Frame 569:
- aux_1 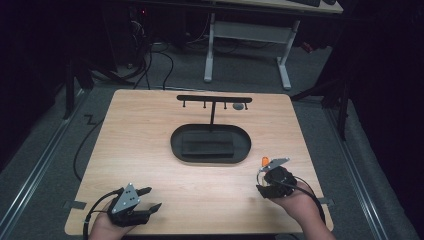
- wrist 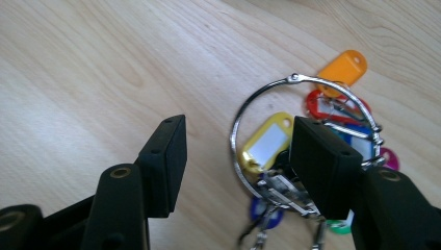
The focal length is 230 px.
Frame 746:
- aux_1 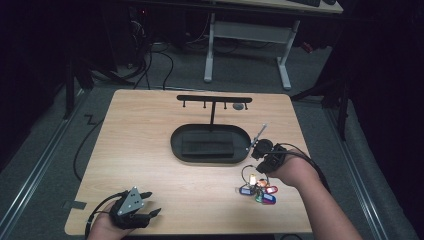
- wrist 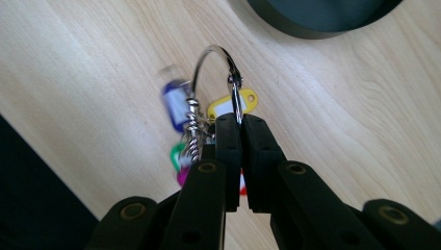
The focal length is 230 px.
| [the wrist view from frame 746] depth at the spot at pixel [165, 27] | 19.0 cm |
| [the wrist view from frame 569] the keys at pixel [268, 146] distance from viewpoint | 14.5 cm |
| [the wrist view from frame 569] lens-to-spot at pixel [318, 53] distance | 16.6 cm |
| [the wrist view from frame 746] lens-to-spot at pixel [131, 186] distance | 21.5 cm |
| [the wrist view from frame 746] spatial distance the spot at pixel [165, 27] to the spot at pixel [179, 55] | 2.5 cm |
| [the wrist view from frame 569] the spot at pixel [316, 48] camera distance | 16.6 cm |
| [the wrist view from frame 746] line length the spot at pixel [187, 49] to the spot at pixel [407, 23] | 20.3 cm |
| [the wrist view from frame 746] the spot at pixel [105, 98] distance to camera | 19.8 cm |
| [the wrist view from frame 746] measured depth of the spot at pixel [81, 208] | 21.6 cm |
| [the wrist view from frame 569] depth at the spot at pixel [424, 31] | 18.2 cm |
